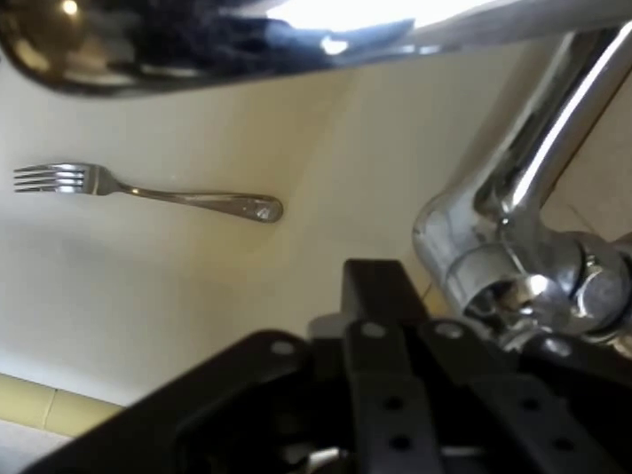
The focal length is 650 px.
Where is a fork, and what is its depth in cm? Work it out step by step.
Pixel: (78, 181)
Opposite edges: (13, 173), (282, 206)
Size in the image = √((282 - 13)² + (206 - 173)²) = 271 px
Real size ≈ 21.8 cm
Depth = focal length × real size / size in the image = 650 × 21.8 / 271 = 52.3 cm
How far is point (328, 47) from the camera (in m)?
0.112
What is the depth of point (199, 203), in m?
0.533
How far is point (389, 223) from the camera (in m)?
0.542
